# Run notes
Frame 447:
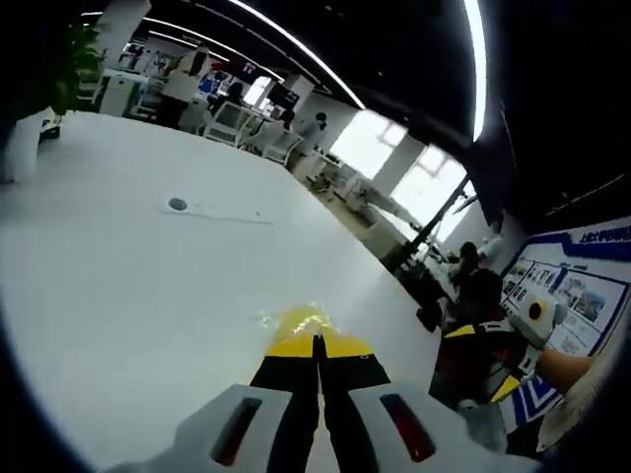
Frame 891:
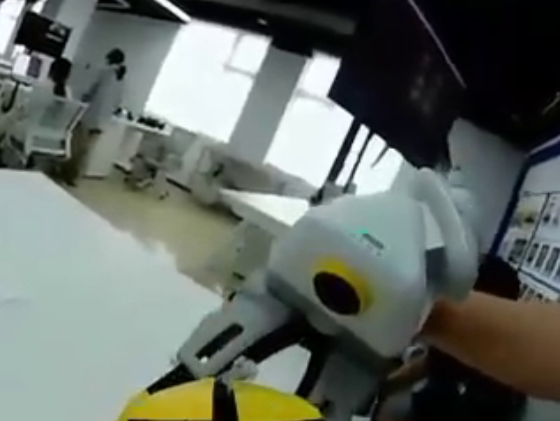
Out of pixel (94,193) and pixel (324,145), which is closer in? pixel (94,193)
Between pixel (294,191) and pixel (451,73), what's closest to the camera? pixel (451,73)
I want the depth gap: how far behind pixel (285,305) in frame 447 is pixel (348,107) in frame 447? roughly 494.0 cm
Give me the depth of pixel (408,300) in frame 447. roughly 69.8 cm
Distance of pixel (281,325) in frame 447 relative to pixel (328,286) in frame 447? roughly 19.1 cm
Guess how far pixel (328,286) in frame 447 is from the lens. roughly 46.9 cm
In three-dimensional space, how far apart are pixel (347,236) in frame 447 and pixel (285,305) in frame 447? roughly 55.4 cm
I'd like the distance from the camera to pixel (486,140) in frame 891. roughly 426.8 cm
